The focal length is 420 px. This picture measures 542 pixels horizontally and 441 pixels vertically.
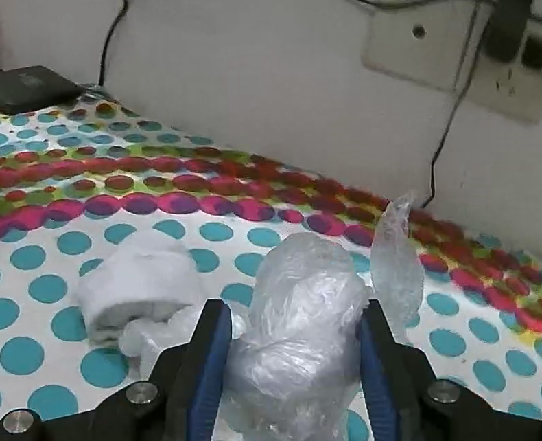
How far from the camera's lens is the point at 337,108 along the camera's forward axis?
386mm

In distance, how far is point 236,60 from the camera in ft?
1.328

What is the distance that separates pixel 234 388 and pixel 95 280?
0.116 m

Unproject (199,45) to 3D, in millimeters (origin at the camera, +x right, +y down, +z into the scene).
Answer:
(-76, -182, 412)

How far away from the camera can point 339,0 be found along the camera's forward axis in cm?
34.1

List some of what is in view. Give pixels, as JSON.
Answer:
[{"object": "crumpled clear plastic bag", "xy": [301, 336]}]

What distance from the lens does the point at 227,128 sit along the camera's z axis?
44.1cm

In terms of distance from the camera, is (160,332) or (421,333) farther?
(421,333)

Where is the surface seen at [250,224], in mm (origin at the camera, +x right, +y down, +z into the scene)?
(-16, 3, 318)

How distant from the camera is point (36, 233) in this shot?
0.851ft

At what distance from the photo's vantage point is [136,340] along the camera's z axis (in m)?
0.169

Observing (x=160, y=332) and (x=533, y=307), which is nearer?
(x=160, y=332)

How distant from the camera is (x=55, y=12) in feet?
1.538

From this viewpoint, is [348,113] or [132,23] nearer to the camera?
[348,113]

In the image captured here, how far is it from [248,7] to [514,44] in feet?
0.816

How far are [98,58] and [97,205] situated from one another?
26.7 centimetres

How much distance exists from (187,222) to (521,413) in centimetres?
25.6

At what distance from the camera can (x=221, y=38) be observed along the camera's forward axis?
15.74 inches
